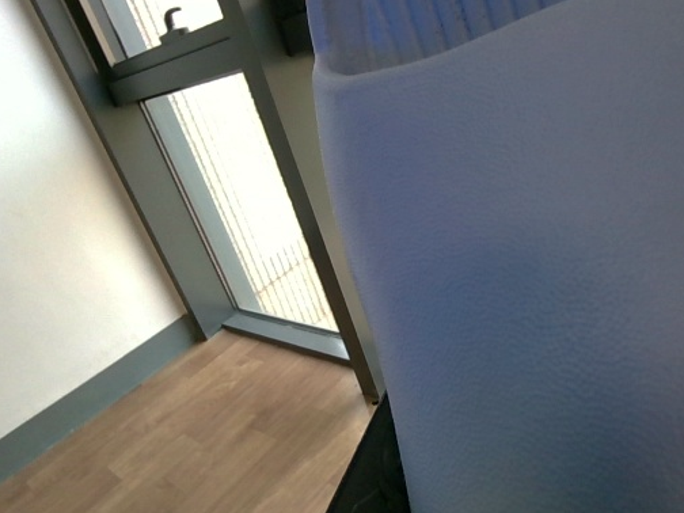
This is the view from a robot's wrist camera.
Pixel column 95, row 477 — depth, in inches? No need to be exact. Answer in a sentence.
Pixel column 95, row 477 lies at roughly 45 inches from the camera.
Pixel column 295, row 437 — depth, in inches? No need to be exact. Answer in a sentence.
Pixel column 295, row 437 lies at roughly 42 inches from the camera.
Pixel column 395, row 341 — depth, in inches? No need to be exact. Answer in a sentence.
Pixel column 395, row 341 lies at roughly 3 inches from the camera.
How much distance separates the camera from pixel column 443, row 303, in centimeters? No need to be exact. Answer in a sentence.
Along the camera's viewing axis, pixel column 443, row 303 is 7 centimeters out.
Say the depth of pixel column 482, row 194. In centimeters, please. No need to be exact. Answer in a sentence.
Looking through the camera, pixel column 482, row 194 is about 6 centimeters away.
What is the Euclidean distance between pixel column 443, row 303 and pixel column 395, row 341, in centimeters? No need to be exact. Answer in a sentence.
Taking depth into account, pixel column 443, row 303 and pixel column 395, row 341 are 1 centimeter apart.
